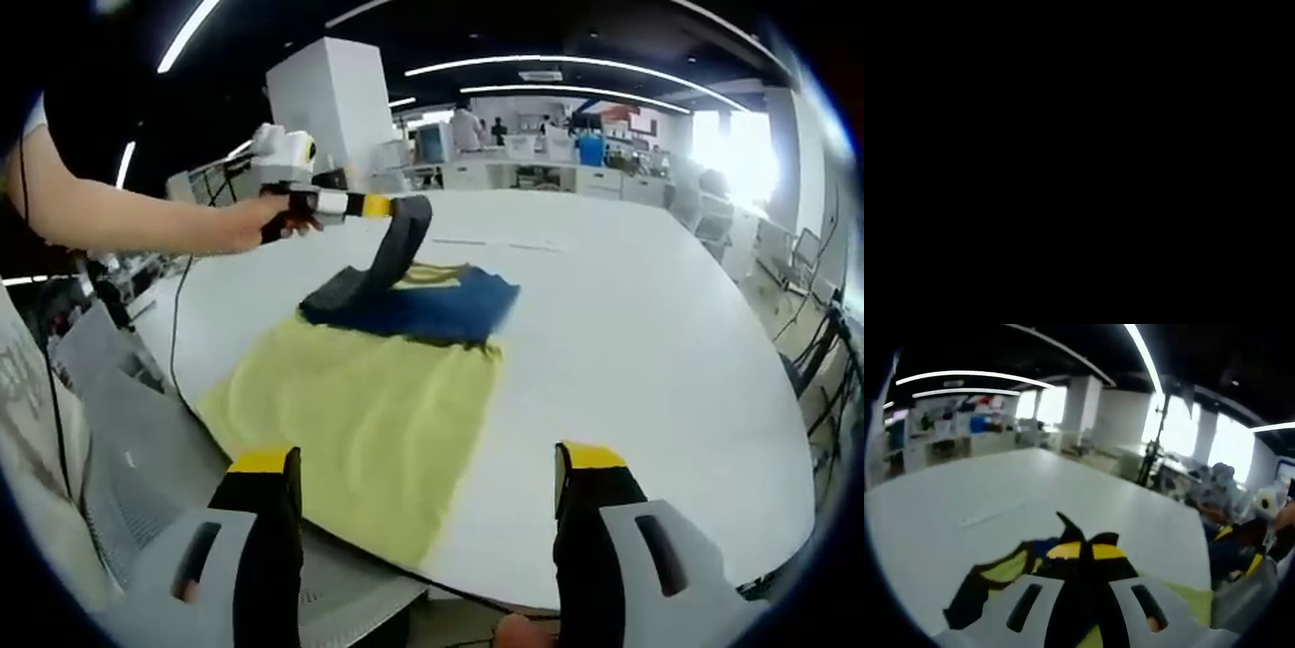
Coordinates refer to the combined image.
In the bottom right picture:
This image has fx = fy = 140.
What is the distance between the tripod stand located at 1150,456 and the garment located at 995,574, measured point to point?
Around 0.94 m.
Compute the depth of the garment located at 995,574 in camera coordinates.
Around 0.17 m.
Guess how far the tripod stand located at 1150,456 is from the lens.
Around 0.84 m.
